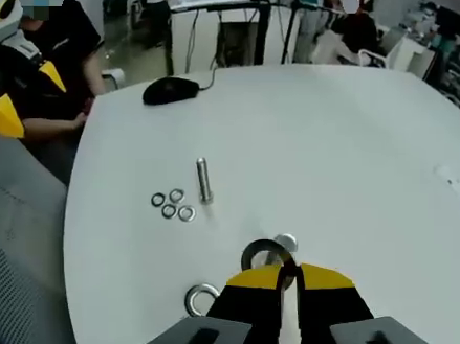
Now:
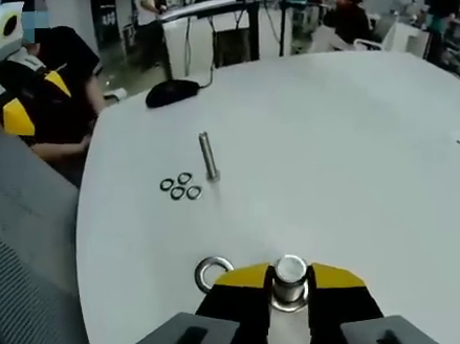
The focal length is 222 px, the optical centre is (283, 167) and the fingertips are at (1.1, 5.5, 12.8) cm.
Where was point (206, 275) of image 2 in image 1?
[195, 301]
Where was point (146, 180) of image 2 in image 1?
[137, 188]
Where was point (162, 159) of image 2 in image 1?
[155, 168]
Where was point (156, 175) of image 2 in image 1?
[148, 186]
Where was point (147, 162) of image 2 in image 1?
[139, 168]
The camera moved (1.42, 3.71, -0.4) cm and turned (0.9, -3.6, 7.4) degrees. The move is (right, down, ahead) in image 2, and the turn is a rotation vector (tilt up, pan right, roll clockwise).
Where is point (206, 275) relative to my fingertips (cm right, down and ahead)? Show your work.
Match in image 1: (195, 301)
Lens distortion: too large to triangulate
Estimated depth ≈ 16.5 cm
Right of the camera ≈ -6.6 cm
Down from the camera ≈ 9.2 cm
From the fingertips = (right, down, depth) - fingertips = (-6.6, 9.2, 16.5) - (1.1, 5.5, 12.8) = (-7.7, 3.7, 3.7) cm
If I closed now, would that point be between the fingertips? no
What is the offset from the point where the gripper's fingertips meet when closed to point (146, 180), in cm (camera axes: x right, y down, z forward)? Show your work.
Match in image 1: (137, 188)
Lens distortion: too large to triangulate
Estimated depth ≈ 24.1 cm
Right of the camera ≈ -17.4 cm
Down from the camera ≈ 1.6 cm
From the fingertips = (right, down, depth) - fingertips = (-17.4, 1.6, 24.1) - (1.1, 5.5, 12.8) = (-18.5, -3.9, 11.3) cm
If I closed now, would that point be between the fingertips? no
